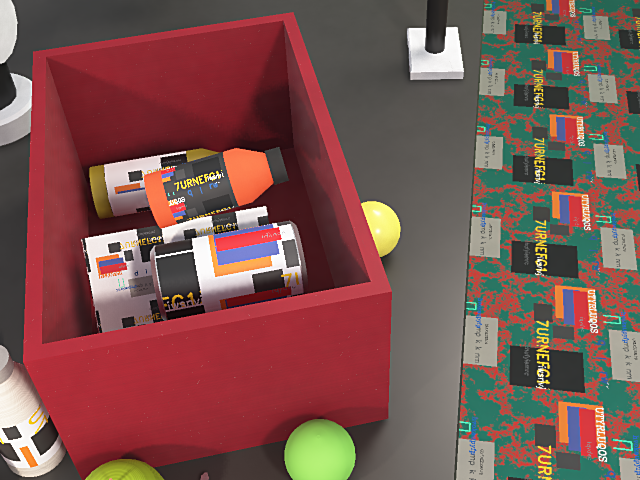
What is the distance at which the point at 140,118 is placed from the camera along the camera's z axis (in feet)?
3.00

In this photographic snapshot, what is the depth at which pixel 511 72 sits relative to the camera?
2.45m

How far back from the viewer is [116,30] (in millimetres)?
1175

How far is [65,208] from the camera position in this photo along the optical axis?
2.602 feet

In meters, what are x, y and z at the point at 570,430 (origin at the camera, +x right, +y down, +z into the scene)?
(0.481, 0.366, 1.657)

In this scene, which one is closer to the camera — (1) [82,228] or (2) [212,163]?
(2) [212,163]

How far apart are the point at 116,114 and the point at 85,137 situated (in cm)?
4.4

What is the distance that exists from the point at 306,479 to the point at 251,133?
0.43 metres

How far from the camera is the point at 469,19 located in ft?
3.80

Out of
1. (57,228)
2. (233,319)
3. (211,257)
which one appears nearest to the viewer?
(233,319)

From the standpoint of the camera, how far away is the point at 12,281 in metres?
0.87

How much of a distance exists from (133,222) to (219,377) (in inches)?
12.49

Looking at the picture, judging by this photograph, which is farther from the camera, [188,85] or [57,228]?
[188,85]

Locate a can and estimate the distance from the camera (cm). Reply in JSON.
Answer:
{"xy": [228, 270], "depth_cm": 68.8}

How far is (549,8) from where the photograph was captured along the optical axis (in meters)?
2.66

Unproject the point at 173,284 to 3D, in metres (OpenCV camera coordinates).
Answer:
(-0.116, 0.035, 0.684)

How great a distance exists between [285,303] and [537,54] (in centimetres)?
208.0

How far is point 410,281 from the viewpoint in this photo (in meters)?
0.85
